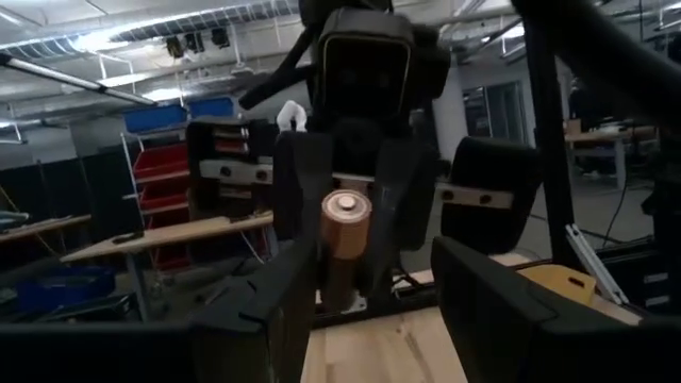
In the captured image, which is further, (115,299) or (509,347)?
(115,299)

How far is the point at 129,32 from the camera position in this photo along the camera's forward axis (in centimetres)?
368.4

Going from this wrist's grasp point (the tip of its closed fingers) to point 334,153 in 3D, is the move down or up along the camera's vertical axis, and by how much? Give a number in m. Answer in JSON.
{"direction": "up", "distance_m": 0.041}

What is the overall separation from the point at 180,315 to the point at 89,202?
1740mm

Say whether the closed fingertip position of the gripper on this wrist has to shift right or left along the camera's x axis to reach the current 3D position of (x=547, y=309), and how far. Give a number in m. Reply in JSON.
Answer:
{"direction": "right", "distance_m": 0.027}

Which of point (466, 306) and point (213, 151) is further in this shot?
point (213, 151)

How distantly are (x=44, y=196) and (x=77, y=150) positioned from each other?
72.4cm

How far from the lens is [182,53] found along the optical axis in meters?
4.335

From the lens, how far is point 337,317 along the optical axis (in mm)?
650

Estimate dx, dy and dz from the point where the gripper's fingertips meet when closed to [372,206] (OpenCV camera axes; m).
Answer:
(0.002, -0.014, 0.031)

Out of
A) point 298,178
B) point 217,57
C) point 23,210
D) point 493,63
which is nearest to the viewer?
point 298,178

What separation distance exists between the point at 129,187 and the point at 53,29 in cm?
175.3

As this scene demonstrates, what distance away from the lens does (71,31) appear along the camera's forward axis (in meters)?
3.487

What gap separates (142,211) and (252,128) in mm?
3817

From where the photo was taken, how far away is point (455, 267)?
8.9cm

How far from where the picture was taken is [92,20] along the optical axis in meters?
3.526

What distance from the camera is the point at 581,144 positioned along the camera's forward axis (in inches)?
185.82

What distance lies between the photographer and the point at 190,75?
4482 millimetres

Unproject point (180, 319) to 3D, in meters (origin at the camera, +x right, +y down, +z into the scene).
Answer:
(-1.389, 1.070, 2.926)

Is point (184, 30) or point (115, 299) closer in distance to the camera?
point (115, 299)

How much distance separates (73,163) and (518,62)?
19.619 ft

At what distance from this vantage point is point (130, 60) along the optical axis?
4310mm

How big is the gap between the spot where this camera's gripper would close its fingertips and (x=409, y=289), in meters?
0.622

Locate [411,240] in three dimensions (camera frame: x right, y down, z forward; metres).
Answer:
(0.034, 0.023, 0.171)

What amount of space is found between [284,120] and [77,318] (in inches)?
71.73

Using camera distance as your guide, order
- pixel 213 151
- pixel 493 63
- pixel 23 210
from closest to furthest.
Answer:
pixel 213 151 < pixel 23 210 < pixel 493 63

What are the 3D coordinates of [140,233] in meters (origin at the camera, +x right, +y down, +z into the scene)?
(-1.854, 0.357, 3.144)
